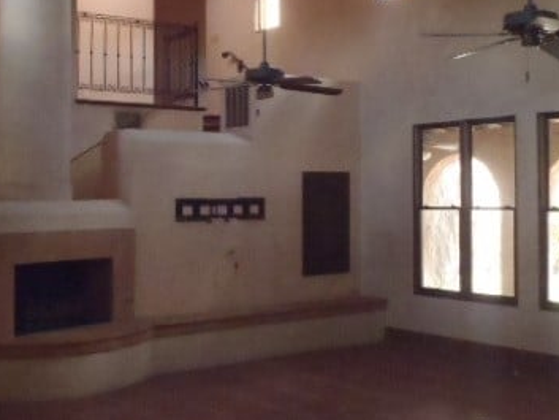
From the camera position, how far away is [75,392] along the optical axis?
7.68 meters

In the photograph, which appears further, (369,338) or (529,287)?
(369,338)

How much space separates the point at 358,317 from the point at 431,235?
4.30 ft

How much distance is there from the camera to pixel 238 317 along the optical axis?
8.94 m

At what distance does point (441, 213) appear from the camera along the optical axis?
30.6 ft

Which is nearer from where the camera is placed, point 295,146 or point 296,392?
point 296,392

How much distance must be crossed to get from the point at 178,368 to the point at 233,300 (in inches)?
43.9

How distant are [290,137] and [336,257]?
158 cm

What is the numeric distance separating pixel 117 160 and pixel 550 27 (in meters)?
5.10

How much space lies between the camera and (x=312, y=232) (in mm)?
9942

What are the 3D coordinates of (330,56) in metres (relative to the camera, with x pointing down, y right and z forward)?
(-2.00, 0.66, 10.68)

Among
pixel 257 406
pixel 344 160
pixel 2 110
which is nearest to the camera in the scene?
pixel 257 406

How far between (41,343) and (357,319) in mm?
3686

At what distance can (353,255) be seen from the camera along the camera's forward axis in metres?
10.3

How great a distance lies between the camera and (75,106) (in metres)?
11.0

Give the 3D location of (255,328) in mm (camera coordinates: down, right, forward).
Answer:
(1279, -247, 9125)

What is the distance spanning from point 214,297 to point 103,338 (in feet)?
5.68

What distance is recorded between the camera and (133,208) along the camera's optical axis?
8715mm

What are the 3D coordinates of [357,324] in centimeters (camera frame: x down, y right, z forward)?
(134, 92, 979)

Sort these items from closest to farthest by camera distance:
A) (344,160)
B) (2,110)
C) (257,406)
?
(257,406), (2,110), (344,160)

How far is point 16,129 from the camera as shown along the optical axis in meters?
8.52

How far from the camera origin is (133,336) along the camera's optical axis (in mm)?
8075
